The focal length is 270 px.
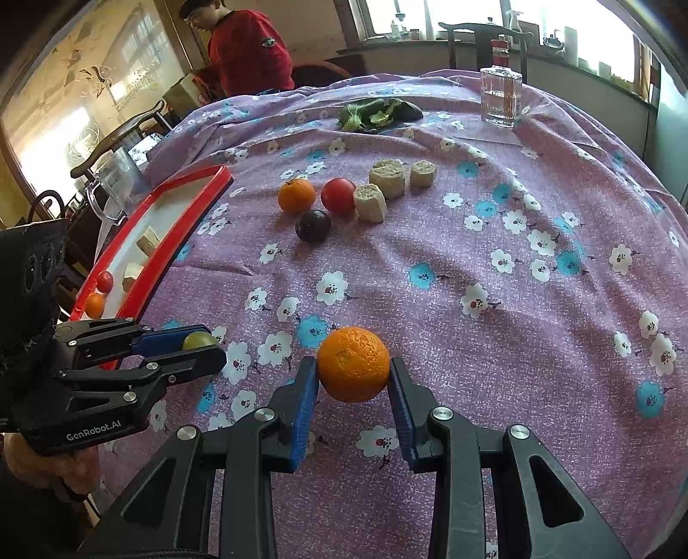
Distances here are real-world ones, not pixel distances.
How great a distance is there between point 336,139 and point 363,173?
0.088m

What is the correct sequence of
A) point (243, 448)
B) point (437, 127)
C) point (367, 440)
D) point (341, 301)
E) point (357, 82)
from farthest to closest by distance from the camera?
point (357, 82) → point (437, 127) → point (341, 301) → point (367, 440) → point (243, 448)

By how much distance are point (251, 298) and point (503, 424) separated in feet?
0.613

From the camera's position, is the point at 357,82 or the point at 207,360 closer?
the point at 207,360

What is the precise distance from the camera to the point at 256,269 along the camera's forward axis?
8.33 inches

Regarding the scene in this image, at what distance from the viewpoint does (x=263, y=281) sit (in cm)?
19.9

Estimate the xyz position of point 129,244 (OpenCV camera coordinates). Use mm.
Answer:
(-378, -88, 331)

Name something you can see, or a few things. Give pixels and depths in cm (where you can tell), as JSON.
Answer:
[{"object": "green fruit", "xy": [199, 341], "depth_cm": 15.0}, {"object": "small red fruit", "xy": [104, 282]}, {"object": "orange", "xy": [354, 363], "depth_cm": 10.7}]

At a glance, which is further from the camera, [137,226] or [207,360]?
[137,226]

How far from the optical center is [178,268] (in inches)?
9.71

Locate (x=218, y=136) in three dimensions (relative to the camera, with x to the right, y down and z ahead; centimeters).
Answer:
(-27.0, -32.7, 42.3)

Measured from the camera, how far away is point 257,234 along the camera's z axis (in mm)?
238

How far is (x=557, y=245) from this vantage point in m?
0.156

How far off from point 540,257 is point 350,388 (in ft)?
0.538

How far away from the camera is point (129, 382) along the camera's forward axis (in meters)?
0.094

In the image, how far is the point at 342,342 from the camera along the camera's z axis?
11.4cm

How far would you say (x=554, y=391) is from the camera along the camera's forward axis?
109mm

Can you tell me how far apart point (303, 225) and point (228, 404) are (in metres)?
0.142
